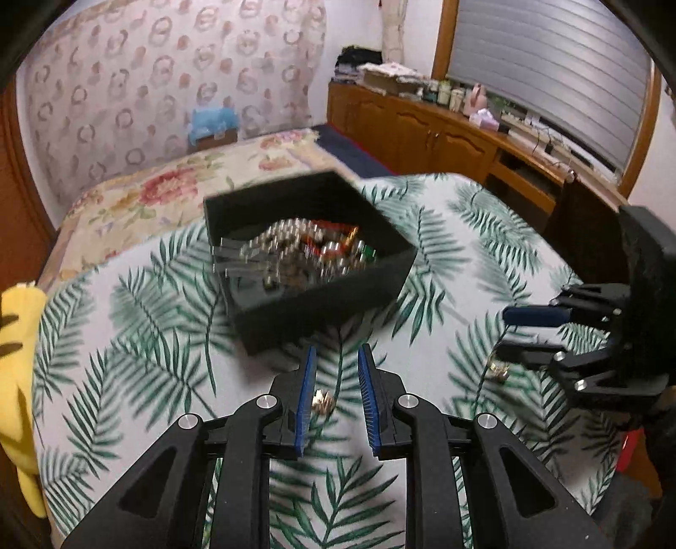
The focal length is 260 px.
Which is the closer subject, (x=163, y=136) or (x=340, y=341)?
(x=340, y=341)

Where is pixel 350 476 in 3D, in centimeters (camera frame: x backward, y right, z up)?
(-12.5, 0.8, -11.3)

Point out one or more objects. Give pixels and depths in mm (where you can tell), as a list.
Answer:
- yellow plush toy (16, 380)
- palm-leaf tablecloth (143, 338): 164 mm
- black jewelry box (320, 291): 148 mm
- flowered bed (177, 186): 832 mm
- small gold earring (323, 400): 154 mm

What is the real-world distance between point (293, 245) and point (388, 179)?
0.677 ft

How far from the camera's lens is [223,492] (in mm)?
43

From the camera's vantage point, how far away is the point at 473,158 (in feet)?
3.513

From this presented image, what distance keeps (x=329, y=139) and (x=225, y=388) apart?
4.287ft

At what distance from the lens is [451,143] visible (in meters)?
1.138

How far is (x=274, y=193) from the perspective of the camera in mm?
220

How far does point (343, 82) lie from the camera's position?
1.593 metres

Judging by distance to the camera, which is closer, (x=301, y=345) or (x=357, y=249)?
(x=301, y=345)

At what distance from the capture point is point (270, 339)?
0.536 feet

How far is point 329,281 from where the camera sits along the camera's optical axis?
145 mm

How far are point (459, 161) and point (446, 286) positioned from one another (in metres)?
1.259

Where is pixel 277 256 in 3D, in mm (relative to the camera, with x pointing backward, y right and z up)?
(-202, -48, 24)

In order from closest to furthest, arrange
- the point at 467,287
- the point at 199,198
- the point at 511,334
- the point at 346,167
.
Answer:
the point at 511,334
the point at 467,287
the point at 199,198
the point at 346,167

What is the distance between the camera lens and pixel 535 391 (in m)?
0.163
